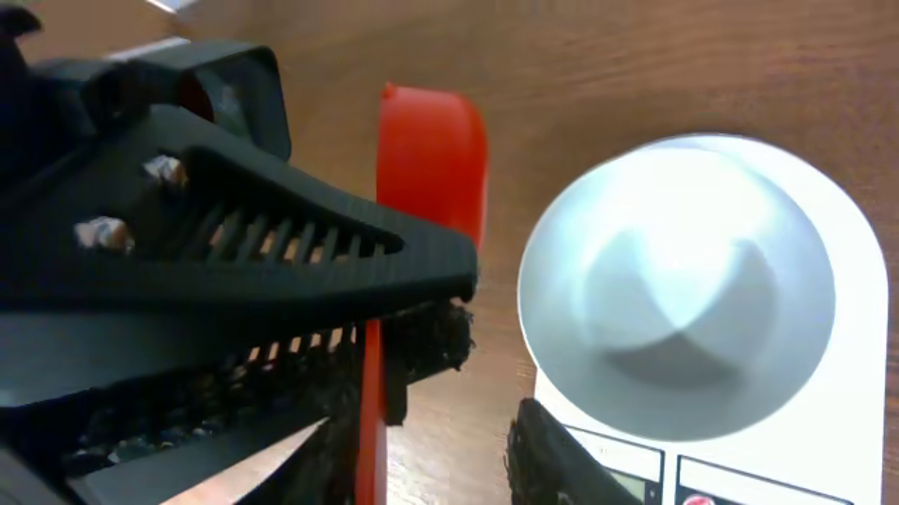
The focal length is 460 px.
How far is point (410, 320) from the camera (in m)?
0.101
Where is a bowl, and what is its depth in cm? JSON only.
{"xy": [673, 293], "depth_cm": 21.9}
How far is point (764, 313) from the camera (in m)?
0.194
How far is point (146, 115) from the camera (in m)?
0.091
